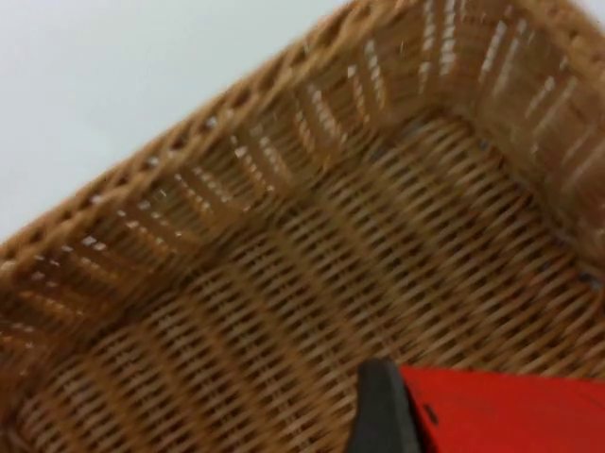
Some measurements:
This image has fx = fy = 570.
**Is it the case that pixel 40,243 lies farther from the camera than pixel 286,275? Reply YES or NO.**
NO.

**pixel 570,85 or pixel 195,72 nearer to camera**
Closer: pixel 570,85

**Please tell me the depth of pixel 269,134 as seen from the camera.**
The camera is 21.2 centimeters from pixel 269,134.

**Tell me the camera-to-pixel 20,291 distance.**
Maybe 20.9 centimeters.

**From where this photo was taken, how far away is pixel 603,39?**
Close to 18.8 centimeters.

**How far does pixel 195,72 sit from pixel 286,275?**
10.6 centimeters

